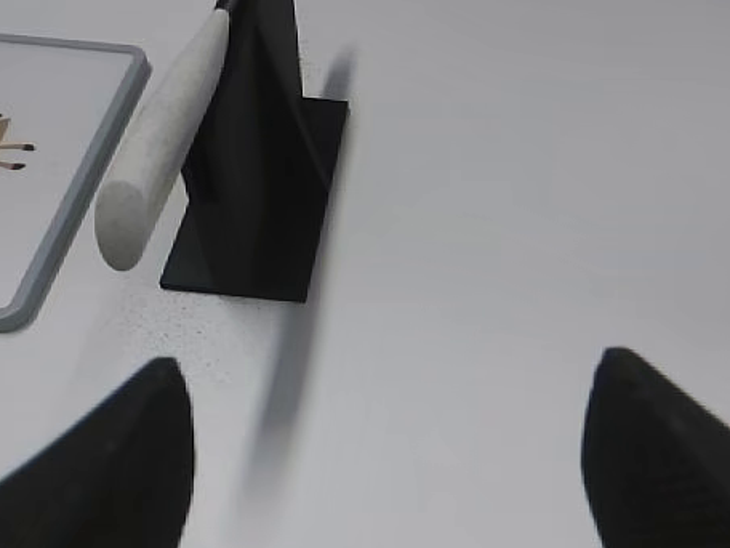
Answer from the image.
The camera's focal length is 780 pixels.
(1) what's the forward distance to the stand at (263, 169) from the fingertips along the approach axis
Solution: 29 centimetres
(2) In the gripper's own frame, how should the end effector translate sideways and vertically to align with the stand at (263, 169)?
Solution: left: 6 centimetres, down: 6 centimetres
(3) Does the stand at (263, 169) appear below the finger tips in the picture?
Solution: no
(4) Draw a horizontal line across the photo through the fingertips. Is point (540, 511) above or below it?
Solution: below
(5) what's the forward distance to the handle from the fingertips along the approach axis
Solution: 18 centimetres
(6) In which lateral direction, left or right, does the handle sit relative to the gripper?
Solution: left
